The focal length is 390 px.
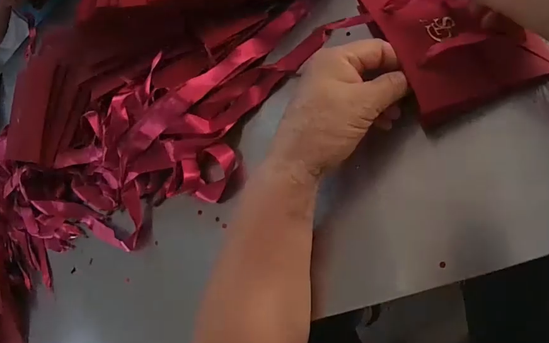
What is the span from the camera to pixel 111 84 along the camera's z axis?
0.419 m

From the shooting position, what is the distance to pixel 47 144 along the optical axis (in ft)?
1.545

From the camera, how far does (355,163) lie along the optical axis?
13.54 inches

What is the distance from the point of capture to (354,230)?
1.057ft

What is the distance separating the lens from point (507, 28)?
0.874 feet

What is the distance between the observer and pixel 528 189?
0.268 m

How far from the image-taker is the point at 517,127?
10.86 inches
